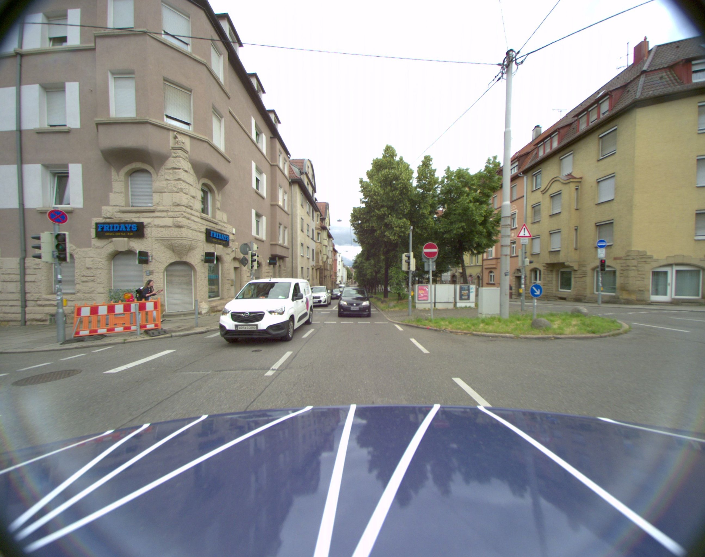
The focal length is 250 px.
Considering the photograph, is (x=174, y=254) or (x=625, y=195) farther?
(x=625, y=195)

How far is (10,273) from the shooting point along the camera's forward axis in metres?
10.2

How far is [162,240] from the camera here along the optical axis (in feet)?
32.3

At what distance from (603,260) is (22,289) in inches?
1291

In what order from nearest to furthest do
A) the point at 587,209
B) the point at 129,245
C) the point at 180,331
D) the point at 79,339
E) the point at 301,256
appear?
the point at 79,339 → the point at 180,331 → the point at 129,245 → the point at 587,209 → the point at 301,256

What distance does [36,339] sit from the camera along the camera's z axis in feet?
27.6

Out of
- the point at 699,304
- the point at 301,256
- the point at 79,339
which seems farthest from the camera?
the point at 301,256

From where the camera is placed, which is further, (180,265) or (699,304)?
(699,304)

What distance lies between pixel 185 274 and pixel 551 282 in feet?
92.9

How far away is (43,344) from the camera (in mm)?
7541

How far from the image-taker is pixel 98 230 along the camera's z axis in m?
9.87

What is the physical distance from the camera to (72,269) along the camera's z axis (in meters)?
10.3

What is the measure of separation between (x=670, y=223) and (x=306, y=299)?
74.8 ft

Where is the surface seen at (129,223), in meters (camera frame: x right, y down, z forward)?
(-8.96, -2.32, 9.87)

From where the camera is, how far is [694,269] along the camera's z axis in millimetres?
15271

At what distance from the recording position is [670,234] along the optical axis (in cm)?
1544

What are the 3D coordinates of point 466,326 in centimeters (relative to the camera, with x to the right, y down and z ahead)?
(399, 160, 881)

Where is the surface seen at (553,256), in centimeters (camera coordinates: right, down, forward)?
(1751, -213, 2174)

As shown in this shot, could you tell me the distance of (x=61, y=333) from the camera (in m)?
9.08

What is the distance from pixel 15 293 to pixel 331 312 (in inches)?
537

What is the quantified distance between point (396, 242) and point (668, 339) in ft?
39.1

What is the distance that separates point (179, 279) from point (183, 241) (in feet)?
5.82
